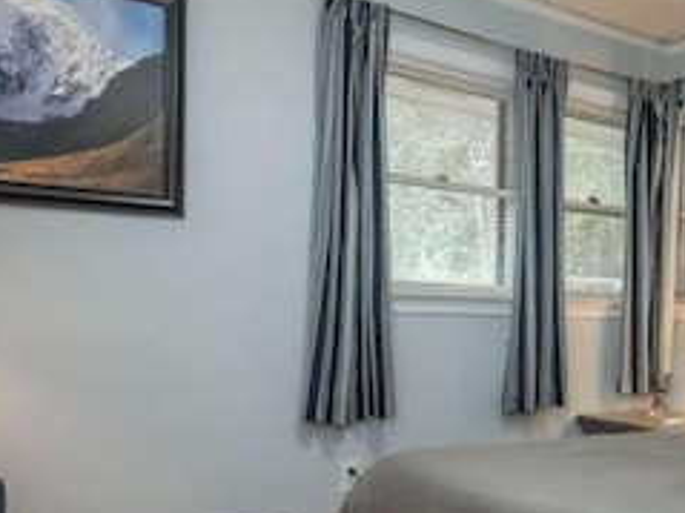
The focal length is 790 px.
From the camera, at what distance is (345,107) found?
3.25 meters

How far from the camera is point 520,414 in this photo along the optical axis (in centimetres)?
361

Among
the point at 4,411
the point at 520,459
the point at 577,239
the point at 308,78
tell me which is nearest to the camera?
the point at 520,459

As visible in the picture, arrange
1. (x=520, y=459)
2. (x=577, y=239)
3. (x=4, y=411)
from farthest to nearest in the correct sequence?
(x=577, y=239) > (x=4, y=411) > (x=520, y=459)

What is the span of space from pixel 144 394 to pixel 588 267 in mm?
2245

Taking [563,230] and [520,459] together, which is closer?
[520,459]

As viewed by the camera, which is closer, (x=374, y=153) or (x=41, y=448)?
(x=41, y=448)

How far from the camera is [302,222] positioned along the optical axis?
3226 mm

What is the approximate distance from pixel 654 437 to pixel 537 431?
1.18 m

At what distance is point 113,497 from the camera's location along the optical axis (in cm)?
287

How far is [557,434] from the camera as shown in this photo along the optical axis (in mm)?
3746

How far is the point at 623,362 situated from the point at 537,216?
0.94 meters

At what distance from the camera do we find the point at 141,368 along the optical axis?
295 cm

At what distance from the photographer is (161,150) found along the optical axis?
301 centimetres

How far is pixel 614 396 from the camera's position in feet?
12.9

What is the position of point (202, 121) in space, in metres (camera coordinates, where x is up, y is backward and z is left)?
(0.46, -3.11, 0.46)

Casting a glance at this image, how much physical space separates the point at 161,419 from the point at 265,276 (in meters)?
0.63

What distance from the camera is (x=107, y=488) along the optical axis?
9.39ft

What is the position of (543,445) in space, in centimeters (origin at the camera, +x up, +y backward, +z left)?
(-60, -239, -64)

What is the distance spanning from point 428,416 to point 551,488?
1.63 meters

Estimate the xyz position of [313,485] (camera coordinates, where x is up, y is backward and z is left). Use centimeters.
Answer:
(-92, -317, 9)

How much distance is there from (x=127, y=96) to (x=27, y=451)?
1.21 metres

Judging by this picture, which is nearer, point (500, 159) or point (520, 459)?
point (520, 459)
